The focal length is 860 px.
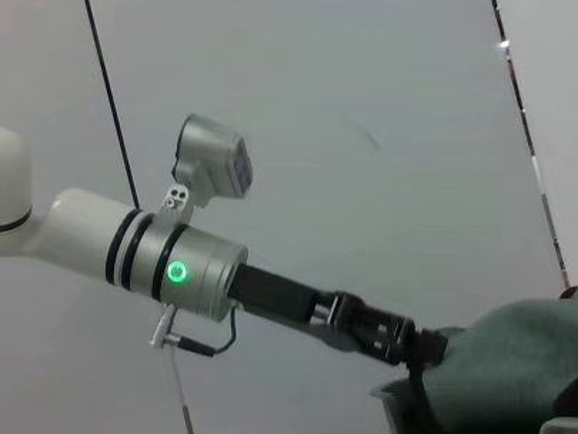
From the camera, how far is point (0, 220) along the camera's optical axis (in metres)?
0.575

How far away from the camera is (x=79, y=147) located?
2.646 feet

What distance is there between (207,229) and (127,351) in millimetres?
134

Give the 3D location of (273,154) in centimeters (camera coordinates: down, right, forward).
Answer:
(-6.0, -1.5, 83.9)

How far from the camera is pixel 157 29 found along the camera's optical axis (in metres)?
0.832

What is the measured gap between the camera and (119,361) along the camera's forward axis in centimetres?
79.5

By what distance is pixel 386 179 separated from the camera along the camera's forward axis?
85.8 centimetres

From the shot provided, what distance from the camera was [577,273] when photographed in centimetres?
86.3

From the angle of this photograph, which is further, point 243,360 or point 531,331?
point 243,360

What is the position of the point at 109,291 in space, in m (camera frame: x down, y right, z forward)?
(0.068, -0.164, 0.798)

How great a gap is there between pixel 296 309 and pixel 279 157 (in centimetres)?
29.8

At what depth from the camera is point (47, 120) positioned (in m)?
0.804

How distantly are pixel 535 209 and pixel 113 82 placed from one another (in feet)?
1.441

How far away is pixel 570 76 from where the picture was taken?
802 millimetres

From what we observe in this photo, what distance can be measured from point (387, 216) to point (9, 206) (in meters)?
0.396

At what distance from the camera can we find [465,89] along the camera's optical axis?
0.882 m

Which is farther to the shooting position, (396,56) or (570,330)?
(396,56)

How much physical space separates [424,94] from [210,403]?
37.0cm

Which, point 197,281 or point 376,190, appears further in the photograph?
point 376,190

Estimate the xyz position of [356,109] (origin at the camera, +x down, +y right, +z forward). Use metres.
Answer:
(-0.108, 0.067, 0.859)

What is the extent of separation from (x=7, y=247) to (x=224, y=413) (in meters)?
0.300
